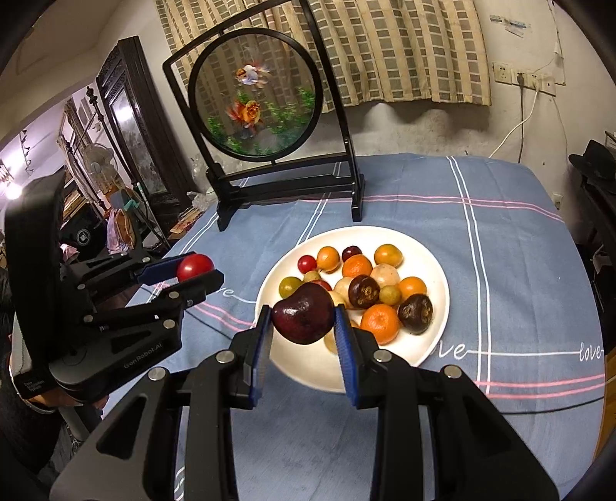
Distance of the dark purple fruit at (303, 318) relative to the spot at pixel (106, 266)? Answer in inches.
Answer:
roughly 6.2 inches
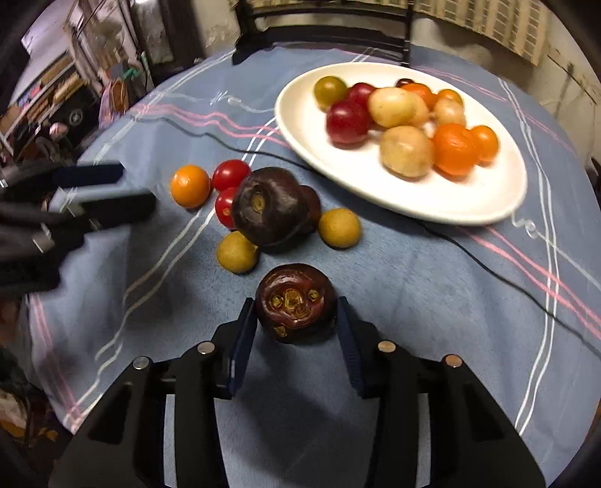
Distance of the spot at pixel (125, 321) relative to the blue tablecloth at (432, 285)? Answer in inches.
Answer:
roughly 8.8 inches
